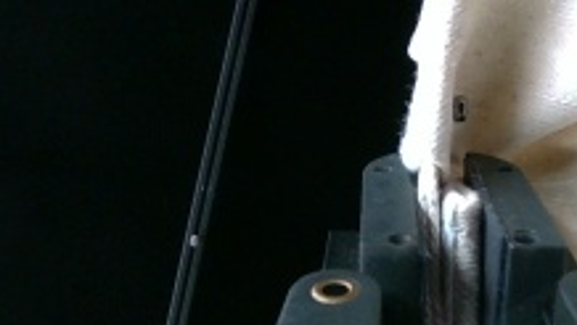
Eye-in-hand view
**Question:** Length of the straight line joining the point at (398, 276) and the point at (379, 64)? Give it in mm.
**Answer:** 1175 mm

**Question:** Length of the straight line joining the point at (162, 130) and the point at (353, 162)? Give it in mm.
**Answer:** 390 mm

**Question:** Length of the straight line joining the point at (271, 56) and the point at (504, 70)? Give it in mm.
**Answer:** 1113 mm

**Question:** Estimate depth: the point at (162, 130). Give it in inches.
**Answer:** 47.0 in

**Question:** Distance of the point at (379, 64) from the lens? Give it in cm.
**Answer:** 121.5 cm

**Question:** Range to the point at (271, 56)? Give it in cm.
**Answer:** 119.5 cm

